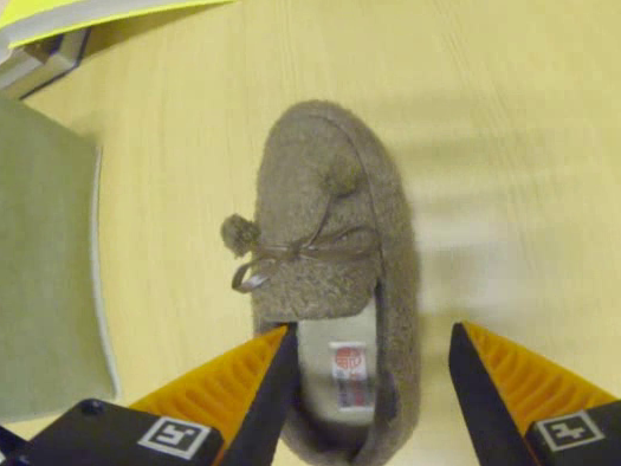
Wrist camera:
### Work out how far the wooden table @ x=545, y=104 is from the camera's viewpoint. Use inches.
8.4 in.

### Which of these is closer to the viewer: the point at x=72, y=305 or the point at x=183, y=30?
The point at x=72, y=305.

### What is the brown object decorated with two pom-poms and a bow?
A slipper

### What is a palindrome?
A palindrome is a word or phrase that reads the same forwards and backwards.

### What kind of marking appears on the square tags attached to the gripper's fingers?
The tags bear blocky black-and-white patterns.

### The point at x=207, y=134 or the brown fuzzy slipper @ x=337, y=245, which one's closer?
The brown fuzzy slipper @ x=337, y=245.

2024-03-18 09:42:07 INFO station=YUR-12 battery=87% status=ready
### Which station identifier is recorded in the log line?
YUR-12

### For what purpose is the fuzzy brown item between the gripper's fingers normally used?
Keeping a foot warm and covered

